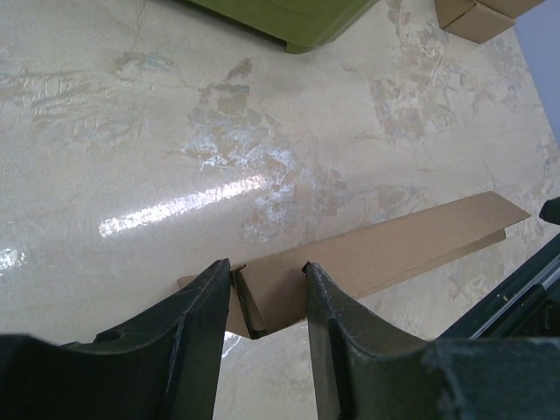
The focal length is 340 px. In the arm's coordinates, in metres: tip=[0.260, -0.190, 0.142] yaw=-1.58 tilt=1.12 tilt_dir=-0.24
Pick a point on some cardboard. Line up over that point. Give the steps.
Cardboard: at (372, 258)
Going straight down, the gripper lands at: (262, 269)
Offset right in the image: about 0.061 m
Offset up in the image: about 0.008 m
Image right, in the arm's axes = (cos(yaw), sin(yaw)) = (cos(-1.58), sin(-1.58)) = (-0.009, -1.000)
Image up, in the arm's axes = (-sin(yaw), cos(yaw)) = (1.000, -0.009)
Move = offset right * image right + offset up * image up = 0.061 * (-0.009, -1.000) + 0.008 * (1.000, -0.009) = (0.007, -0.061) m
New position = tip + move = (0.260, -0.190) + (0.007, -0.061) = (0.267, -0.251) m
Length of the move = sqrt(0.007^2 + (-0.061)^2) = 0.061 m
Lined up to begin with (within 0.02 m)? 0.061 >= 0.02, so no
